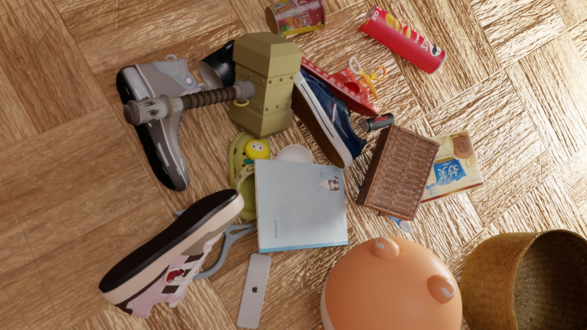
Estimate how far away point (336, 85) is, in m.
0.92
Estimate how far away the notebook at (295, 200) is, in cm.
87.4
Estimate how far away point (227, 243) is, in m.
0.81
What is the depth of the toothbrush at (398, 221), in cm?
99.0
